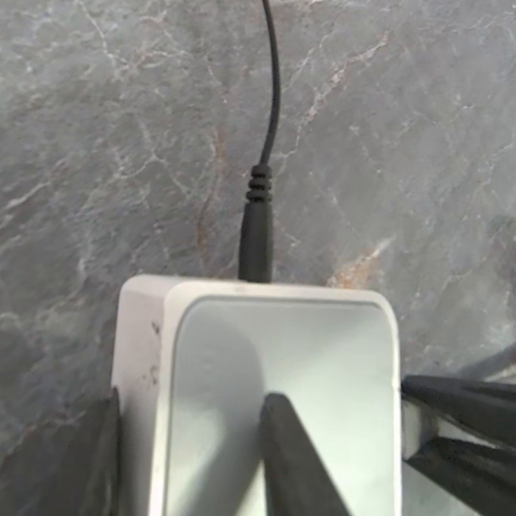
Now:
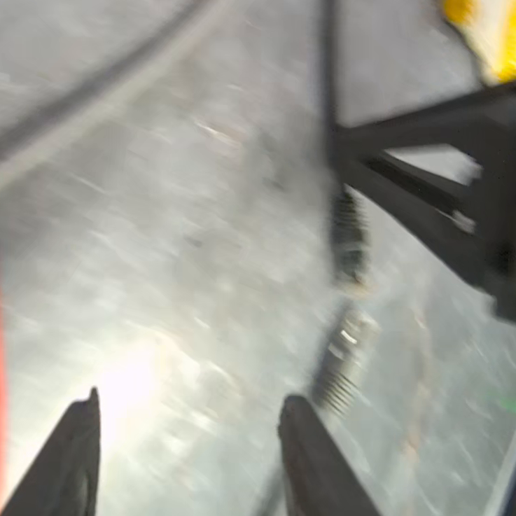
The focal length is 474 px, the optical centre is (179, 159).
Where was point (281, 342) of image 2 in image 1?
out of view
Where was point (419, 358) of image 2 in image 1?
out of view
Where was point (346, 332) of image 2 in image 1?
out of view
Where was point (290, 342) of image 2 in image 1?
out of view
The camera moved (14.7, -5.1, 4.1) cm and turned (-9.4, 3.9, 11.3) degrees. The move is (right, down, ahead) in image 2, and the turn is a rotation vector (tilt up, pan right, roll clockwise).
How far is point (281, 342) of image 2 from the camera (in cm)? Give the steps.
In image 1: out of view, so can't triangulate
Depth ≈ 20.3 cm
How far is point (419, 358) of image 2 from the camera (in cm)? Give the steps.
In image 1: out of view, so can't triangulate
Depth ≈ 25.5 cm
